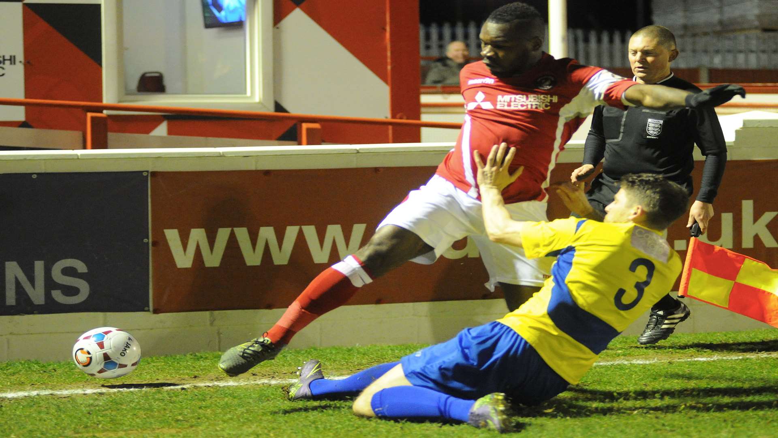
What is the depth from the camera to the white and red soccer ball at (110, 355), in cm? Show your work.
Opposite edges: (72, 352), (141, 352)
Physical span across the view: about 36.5 cm
Apparent span = 141 - 72 = 69 px
Focal length: about 1780 px
Distance = focal length * physical span / apparent span = 1780 * 36.5 / 69 = 941.6 cm
